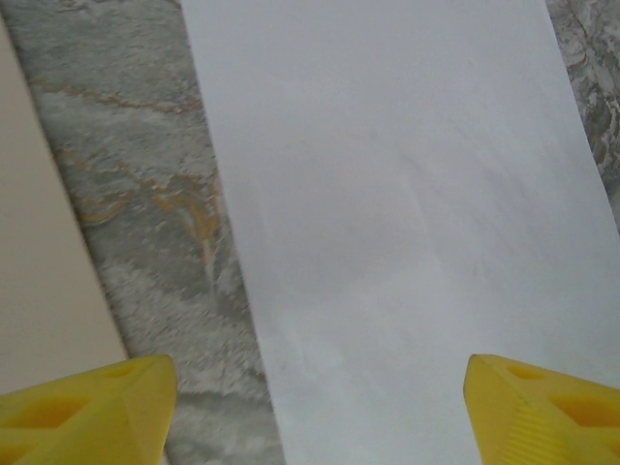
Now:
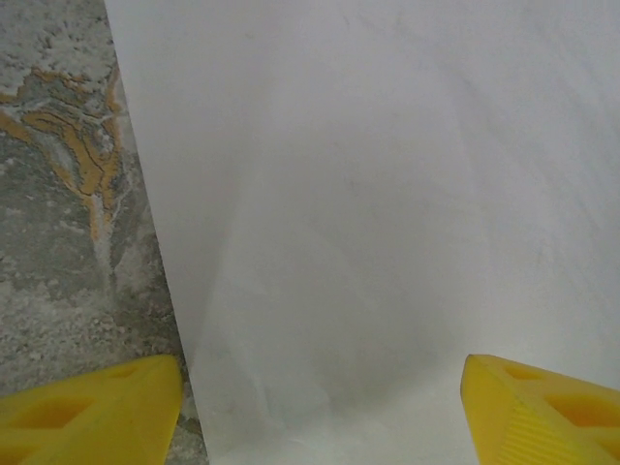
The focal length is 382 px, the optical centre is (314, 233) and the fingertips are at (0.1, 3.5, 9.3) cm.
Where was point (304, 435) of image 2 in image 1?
[328, 385]
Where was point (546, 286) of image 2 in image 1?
[483, 290]
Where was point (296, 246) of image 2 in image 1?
[319, 266]
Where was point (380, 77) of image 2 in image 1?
[362, 166]
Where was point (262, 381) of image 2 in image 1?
[301, 350]
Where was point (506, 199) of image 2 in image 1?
[448, 234]
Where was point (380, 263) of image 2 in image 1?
[371, 276]
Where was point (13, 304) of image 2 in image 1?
[162, 302]
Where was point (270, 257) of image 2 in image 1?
[304, 273]
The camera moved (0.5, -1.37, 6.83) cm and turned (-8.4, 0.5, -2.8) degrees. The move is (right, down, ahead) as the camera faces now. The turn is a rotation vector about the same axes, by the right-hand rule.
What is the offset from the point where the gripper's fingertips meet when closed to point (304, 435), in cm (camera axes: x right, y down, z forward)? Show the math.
Same point in image 1: (328, 385)
Lens distortion: small
Corrected for the turn = (328, 385) rotated by (8.4, -0.5, 2.8) degrees = (318, 324)
Shift in y = 324 - 435 = -111 px
Pixels from centre = 324 - 233 = 91 px
Depth = (focal length * move down - pixels from centre * move ahead) / shift = (382 * (-1.37) - 91 * 6.83) / (-111) = (-523.34 - 621.53) / (-111) = -1144.87 / (-111) = 10.3 cm
Right of the camera = (x - centre x) * depth / focal length = (304 - 314) * 10.3 / 382 = -0.3 cm
Down from the camera = (y - centre y) * depth / focal length = (435 - 233) * 10.3 / 382 = 5.4 cm
From the fingertips = (right, down, depth) - fingertips = (-0.3, 5.4, 10.3) - (0.1, 3.5, 9.3) = (-0.4, 1.9, 1.0) cm
If I closed now, would that point be between the fingertips? no
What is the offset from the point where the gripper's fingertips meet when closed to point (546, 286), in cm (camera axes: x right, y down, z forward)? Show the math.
Same point in image 1: (483, 290)
Lens distortion: small
Corrected for the turn = (483, 290) rotated by (8.4, -0.5, 2.8) degrees = (475, 241)
Shift in x = 475 - 546 = -71 px
Pixels from centre = 475 - 314 = 161 px
Depth = (focal length * move right - pixels from centre * move ahead) / shift = (382 * 0.5 - 161 * 6.83) / (-71) = (191 - 1099.63) / (-71) = -908.63 / (-71) = 12.8 cm
Right of the camera = (x - centre x) * depth / focal length = (546 - 314) * 12.8 / 382 = 7.8 cm
Down from the camera = (y - centre y) * depth / focal length = (286 - 233) * 12.8 / 382 = 1.8 cm
From the fingertips = (right, down, depth) - fingertips = (7.8, 1.8, 12.8) - (0.1, 3.5, 9.3) = (7.7, -1.7, 3.5) cm
If I closed now, would that point be between the fingertips? no
